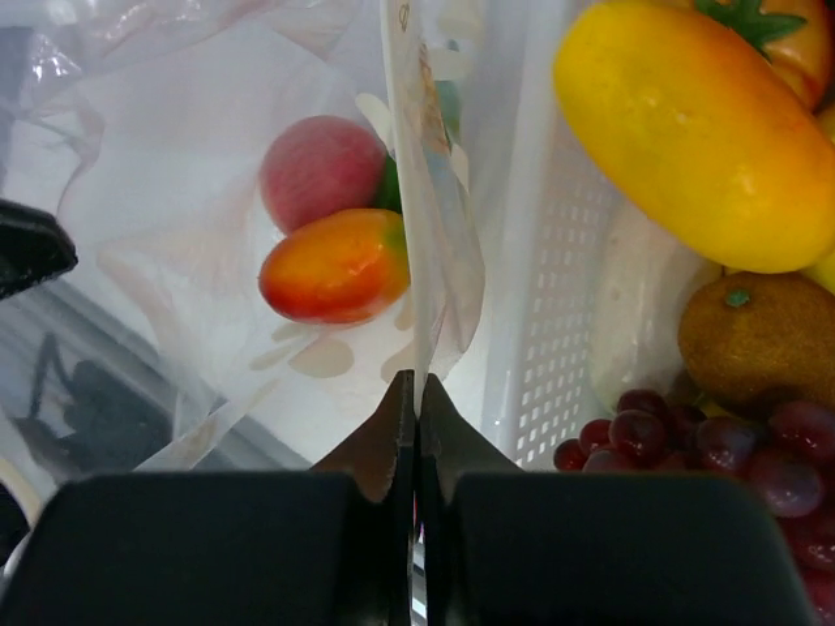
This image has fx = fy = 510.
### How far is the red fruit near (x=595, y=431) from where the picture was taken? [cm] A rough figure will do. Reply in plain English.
Looking through the camera, the red fruit near (x=595, y=431) is about 23 centimeters away.

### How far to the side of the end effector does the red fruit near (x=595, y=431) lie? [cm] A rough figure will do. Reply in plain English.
The horizontal offset in the image from the tool tip to the red fruit near (x=595, y=431) is 8 centimeters right.

